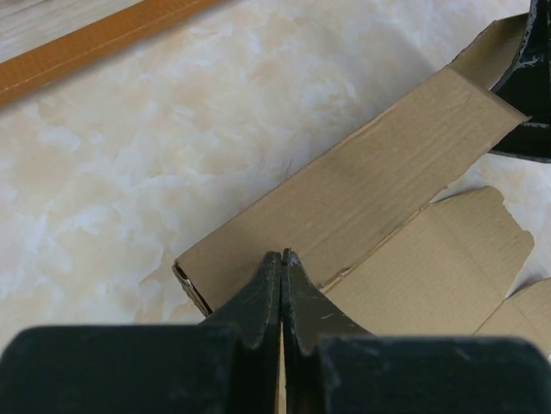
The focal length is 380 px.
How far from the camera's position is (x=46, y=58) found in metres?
0.232

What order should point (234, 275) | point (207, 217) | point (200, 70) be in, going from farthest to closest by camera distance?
point (200, 70) → point (207, 217) → point (234, 275)

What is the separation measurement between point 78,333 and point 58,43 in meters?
0.260

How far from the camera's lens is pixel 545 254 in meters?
0.293

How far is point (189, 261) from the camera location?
5.83 inches

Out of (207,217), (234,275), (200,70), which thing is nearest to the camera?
(234,275)

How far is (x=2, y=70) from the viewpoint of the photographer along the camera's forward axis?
8.87 inches

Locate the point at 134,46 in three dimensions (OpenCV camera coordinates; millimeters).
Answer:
(-101, -114, 271)

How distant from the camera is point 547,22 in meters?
0.195

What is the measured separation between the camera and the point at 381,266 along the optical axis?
0.264m

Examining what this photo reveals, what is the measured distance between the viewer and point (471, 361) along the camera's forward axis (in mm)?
32

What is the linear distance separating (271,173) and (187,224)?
6.7 centimetres

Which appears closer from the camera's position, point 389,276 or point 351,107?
point 389,276

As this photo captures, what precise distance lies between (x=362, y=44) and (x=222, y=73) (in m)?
0.118

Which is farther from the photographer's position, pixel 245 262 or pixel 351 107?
pixel 351 107

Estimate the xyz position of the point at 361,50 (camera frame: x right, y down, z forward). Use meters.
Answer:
(0.069, -0.127, 0.306)

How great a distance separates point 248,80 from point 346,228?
0.548ft

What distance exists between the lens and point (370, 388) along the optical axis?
3.0cm

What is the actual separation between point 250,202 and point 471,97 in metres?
0.145

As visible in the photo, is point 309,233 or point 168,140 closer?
point 309,233

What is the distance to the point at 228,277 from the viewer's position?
5.79 inches

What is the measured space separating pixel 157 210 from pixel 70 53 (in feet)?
0.361

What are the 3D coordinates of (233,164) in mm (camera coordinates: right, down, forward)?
(-29, -29, 264)
